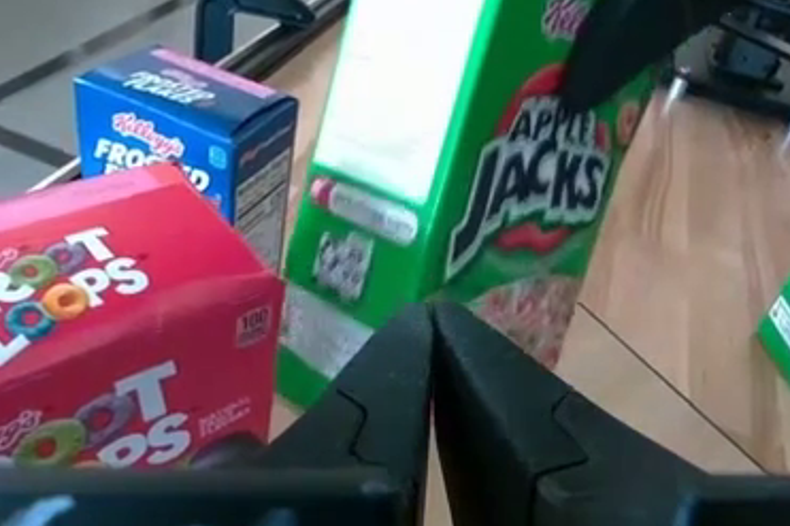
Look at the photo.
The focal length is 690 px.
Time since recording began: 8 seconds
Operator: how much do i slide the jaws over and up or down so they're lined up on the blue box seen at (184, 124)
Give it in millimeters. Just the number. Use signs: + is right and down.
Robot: (-77, -3)
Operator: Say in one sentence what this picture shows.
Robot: A black gripper is in front of red, blue and green cereal boxes on a wooden surface.
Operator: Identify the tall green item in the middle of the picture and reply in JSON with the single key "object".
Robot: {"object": "Apple Jacks cereal box"}
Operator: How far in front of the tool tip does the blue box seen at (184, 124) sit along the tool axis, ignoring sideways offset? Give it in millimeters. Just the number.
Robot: 140
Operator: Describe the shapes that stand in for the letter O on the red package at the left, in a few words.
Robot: Colorful cereal rings
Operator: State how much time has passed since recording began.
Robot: 8 seconds
